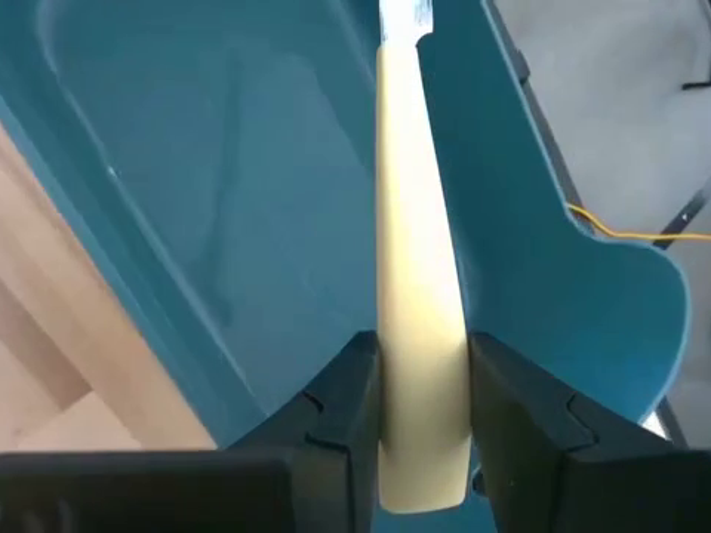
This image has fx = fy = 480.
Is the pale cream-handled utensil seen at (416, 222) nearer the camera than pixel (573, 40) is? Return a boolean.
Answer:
true
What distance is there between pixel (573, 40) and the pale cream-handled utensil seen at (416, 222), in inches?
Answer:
75.4 inches
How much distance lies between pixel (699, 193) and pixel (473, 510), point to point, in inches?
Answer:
94.4 inches
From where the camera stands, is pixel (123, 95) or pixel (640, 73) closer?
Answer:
pixel (123, 95)
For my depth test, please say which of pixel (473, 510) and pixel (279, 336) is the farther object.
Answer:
pixel (279, 336)
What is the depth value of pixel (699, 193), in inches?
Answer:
79.3 inches
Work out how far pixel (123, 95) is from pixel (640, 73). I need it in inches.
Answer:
85.2 inches
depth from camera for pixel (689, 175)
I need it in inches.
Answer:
78.1 inches
